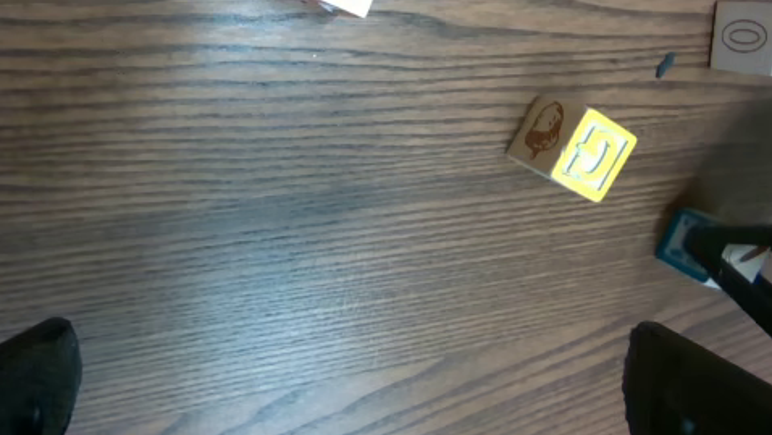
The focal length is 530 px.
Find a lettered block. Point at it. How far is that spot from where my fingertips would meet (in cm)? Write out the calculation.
Where the fingertips would meet: at (338, 348), depth ~ 9.5 cm
Lettered block: at (574, 146), depth ~ 19.6 cm
Forward = object depth - fingertip depth = 19.6 - 9.5 = 10.1 cm
Right of the fingertips ~ 8.7 cm
Down from the fingertips ~ -4.0 cm
Total distance = sqrt(forward**2 + right**2 + down**2) = sqrt(10.1**2 + 8.7**2 + (-4.0)**2) = 13.9 cm
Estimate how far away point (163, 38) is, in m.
0.174
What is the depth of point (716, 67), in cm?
24.0
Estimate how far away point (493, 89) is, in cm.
21.4
